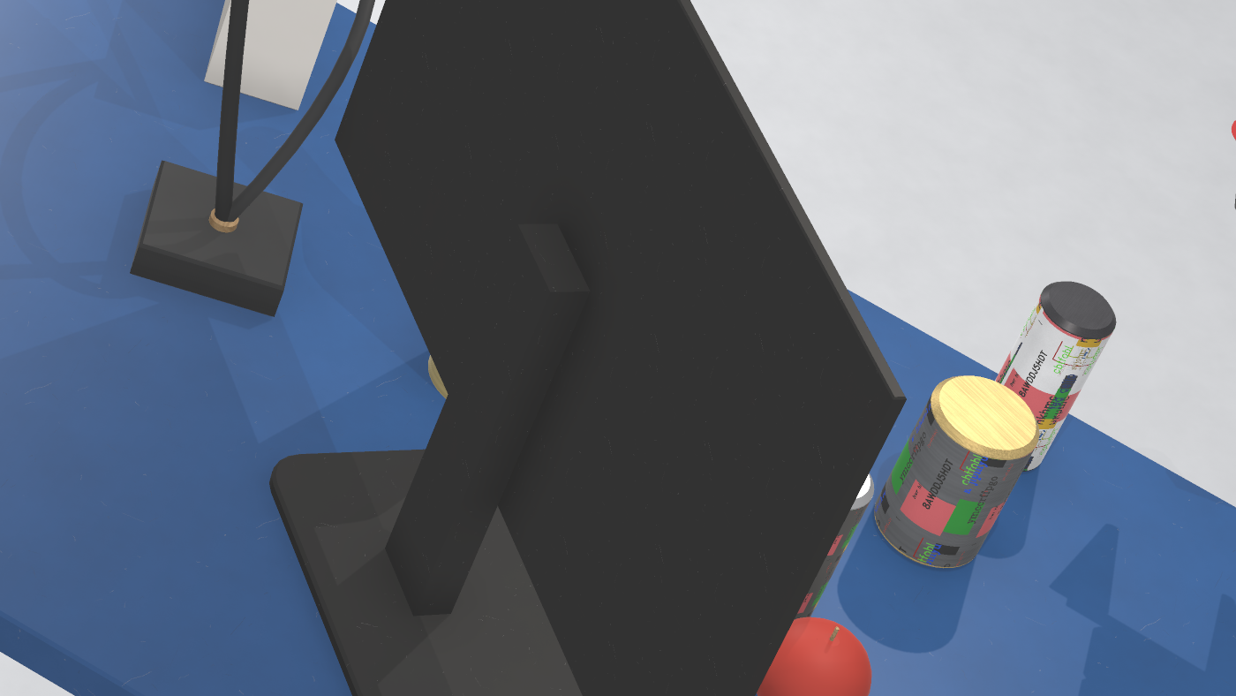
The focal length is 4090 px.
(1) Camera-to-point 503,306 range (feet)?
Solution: approx. 7.6 ft
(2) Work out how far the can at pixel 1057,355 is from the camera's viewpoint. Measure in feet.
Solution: approx. 8.7 ft
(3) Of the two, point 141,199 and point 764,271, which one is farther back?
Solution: point 141,199
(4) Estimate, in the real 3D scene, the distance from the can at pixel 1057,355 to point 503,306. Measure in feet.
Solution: approx. 1.6 ft
